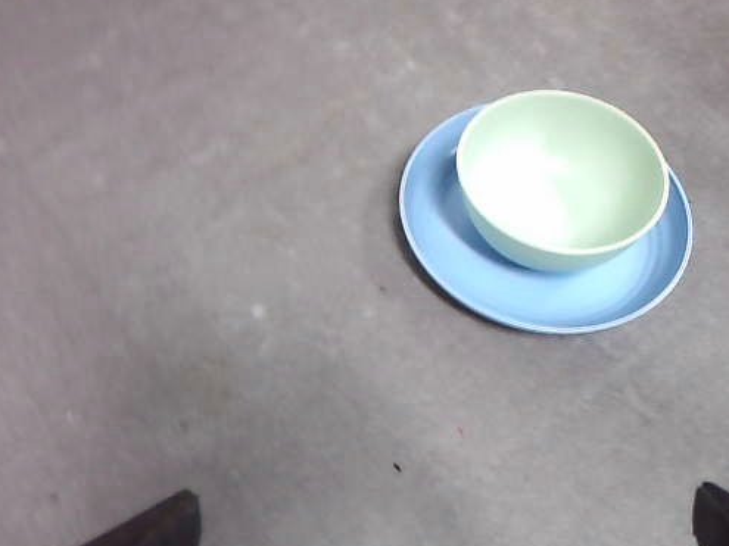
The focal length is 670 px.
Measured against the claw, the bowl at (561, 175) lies right.
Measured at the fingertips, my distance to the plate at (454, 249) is 0.345 m.
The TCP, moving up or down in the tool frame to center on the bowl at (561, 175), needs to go 0.015 m up.
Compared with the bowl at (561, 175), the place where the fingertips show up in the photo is lower.
